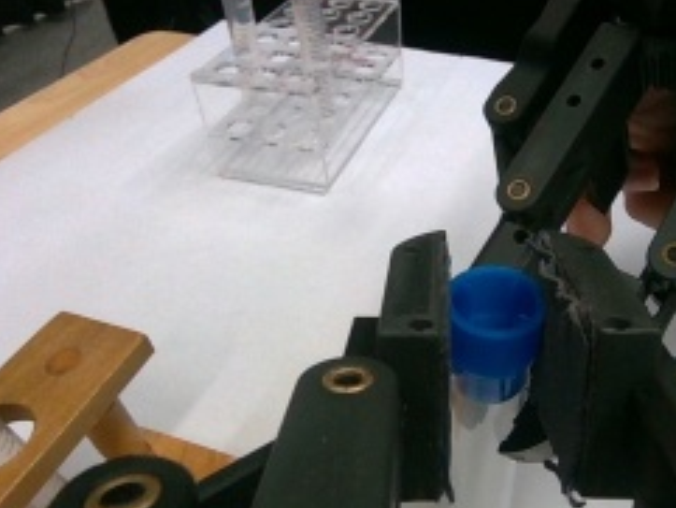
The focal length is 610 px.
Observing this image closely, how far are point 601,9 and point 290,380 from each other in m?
0.211

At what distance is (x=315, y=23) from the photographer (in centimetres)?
36.7

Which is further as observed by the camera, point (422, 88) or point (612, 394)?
point (422, 88)

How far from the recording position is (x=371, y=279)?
0.336 m

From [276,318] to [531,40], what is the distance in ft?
0.710

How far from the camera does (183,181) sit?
0.427m

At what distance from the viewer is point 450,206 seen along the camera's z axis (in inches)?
14.78

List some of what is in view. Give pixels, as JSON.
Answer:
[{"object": "blue cap", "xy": [495, 324]}]

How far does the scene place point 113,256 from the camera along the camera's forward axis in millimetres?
375

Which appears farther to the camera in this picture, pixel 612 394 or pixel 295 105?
pixel 295 105

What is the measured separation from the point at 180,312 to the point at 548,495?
0.670 feet

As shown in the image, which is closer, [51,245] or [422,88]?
[51,245]

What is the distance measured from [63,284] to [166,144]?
0.144m

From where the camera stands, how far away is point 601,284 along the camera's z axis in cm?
7.8

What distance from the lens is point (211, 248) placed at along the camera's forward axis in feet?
1.216

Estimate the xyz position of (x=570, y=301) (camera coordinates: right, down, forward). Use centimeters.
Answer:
(3.1, 0.6, 7.8)

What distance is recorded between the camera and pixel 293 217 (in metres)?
0.385

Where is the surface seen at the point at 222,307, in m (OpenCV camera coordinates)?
(-0.059, 0.028, 0.334)
